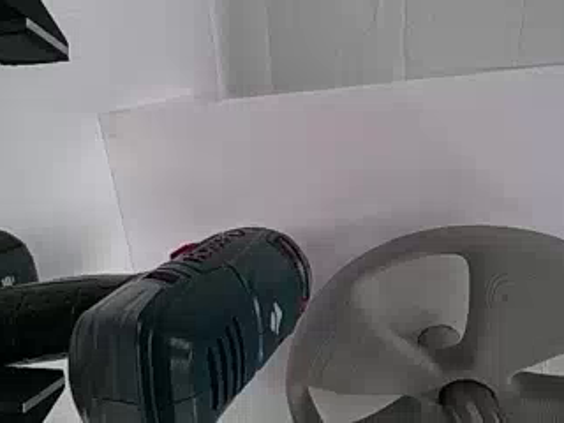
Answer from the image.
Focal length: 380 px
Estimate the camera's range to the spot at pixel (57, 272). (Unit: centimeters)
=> 26.2 cm
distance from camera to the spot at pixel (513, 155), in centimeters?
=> 32.5 cm
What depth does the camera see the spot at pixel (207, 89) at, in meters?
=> 0.722 m
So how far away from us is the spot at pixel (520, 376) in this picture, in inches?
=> 12.0 in
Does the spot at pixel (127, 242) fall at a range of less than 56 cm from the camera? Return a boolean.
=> true
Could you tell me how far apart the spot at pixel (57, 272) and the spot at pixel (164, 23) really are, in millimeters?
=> 395 mm
